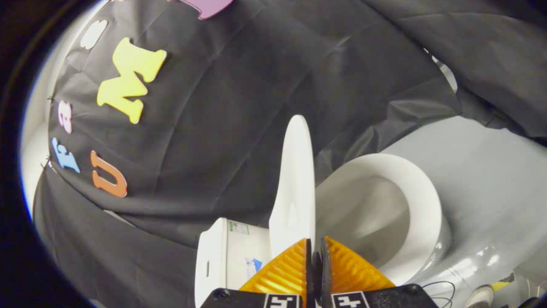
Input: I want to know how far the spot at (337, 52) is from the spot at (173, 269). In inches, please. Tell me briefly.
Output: Just about 67.0 in.
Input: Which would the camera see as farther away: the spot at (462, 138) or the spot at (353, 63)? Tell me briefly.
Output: The spot at (353, 63), I'd say.
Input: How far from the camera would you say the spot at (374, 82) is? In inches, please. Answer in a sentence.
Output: It's roughly 29.0 in from the lens.
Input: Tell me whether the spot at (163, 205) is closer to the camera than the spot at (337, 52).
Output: No
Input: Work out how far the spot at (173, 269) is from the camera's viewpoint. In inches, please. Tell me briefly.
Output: Approximately 38.5 in.
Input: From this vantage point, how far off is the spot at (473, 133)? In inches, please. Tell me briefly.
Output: Estimated at 16.2 in.
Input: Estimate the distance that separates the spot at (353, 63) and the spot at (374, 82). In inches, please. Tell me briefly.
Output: Roughly 5.3 in in a straight line.
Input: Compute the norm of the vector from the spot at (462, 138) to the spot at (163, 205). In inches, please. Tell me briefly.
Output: Straight line: 61.1 in.
